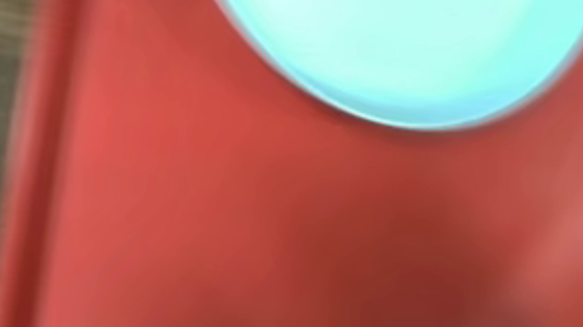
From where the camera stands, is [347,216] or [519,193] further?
[519,193]

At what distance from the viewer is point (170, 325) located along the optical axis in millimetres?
247

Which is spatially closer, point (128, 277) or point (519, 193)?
point (128, 277)

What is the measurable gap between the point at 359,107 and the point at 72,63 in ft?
0.329

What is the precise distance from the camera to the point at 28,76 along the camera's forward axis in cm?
23.0

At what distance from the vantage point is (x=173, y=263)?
0.246 m

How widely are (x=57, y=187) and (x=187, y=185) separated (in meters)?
0.043

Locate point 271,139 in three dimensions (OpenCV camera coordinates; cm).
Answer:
(-0.7, -0.9, 25.6)

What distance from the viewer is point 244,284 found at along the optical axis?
255 millimetres

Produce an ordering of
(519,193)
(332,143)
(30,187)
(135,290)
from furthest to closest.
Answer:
(519,193)
(332,143)
(135,290)
(30,187)

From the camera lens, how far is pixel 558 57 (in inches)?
10.81

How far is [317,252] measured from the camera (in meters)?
0.264

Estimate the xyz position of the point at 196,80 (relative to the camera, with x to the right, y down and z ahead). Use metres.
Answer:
(-0.033, -0.029, 0.246)

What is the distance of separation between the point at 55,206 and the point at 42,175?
1.2 centimetres

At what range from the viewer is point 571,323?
308 mm

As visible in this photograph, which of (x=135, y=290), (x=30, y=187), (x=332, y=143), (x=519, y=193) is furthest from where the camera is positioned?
(x=519, y=193)

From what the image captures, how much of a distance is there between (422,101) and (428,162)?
27 mm

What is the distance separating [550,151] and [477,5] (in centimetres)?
7.5

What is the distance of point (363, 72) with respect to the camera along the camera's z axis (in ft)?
0.860

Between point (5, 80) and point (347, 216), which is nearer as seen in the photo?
point (5, 80)

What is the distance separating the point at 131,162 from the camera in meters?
0.240

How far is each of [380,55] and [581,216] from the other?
128 millimetres

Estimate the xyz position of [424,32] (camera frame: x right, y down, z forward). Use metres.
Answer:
(0.054, -0.053, 0.272)
